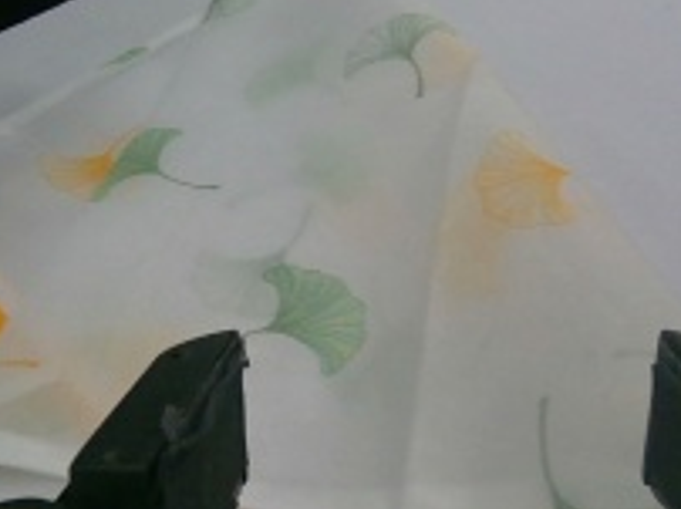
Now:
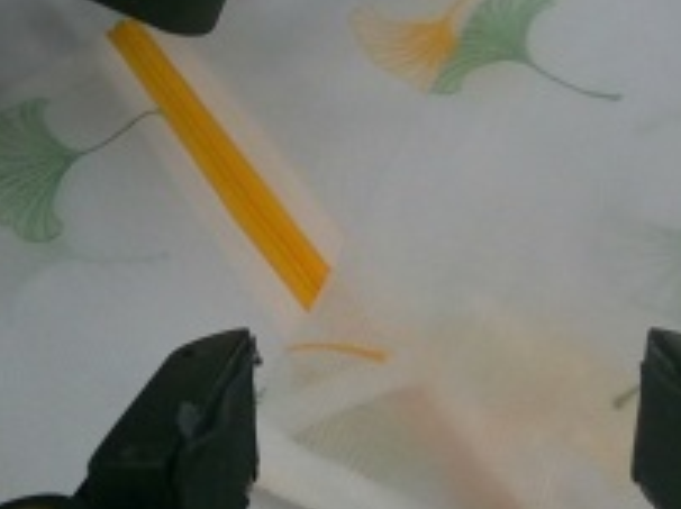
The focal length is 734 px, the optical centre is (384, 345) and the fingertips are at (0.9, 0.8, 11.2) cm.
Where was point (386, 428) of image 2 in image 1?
[40, 405]
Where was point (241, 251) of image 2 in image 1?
out of view
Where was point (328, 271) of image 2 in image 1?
[6, 319]
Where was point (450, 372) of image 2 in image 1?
[87, 367]
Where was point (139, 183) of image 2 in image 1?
out of view
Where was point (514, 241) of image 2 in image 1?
[138, 283]
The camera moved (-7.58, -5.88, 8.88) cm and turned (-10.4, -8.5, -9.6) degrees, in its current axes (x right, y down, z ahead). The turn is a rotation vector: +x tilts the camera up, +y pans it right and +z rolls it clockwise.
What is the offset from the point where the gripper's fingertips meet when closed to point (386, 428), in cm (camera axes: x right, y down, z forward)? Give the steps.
In image 1: (40, 405)
Lens distortion: small
Corrected for the turn = (40, 405) rotated by (10.4, 8.5, 9.6) degrees = (169, 225)
Shift in x = 169 - 386 = -217 px
Pixels from centre = 169 - 384 = -215 px
Depth = (focal length * move right - pixels from centre * move ahead) / shift = (734 * (-7.58) - (-215) * 8.88) / (-217) = (-5563.72 - (-1909.2)) / (-217) = -3654.52 / (-217) = 16.8 cm
Right of the camera = (x - centre x) * depth / focal length = (386 - 384) * 16.8 / 734 = 0.0 cm
Down from the camera = (y - centre y) * depth / focal length = (428 - 345) * 16.8 / 734 = 1.9 cm
Offset = (right, down, depth) - fingertips = (0.0, 1.9, 16.8) - (0.9, 0.8, 11.2) = (-0.9, 1.1, 5.6) cm
Between the fingers? no
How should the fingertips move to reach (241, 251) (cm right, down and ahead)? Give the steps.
In image 1: out of view, so can't triangulate
Depth by eye ~ 19.9 cm
Right of the camera = (x - centre x) * depth / focal length = (241 - 384) * 19.9 / 734 = -3.9 cm
Down from the camera = (y - centre y) * depth / focal length = (251 - 345) * 19.9 / 734 = -2.5 cm
Offset = (right, down, depth) - fingertips = (-3.9, -2.5, 19.9) - (0.9, 0.8, 11.2) = (-4.8, -3.3, 8.7) cm
Between the fingers? no
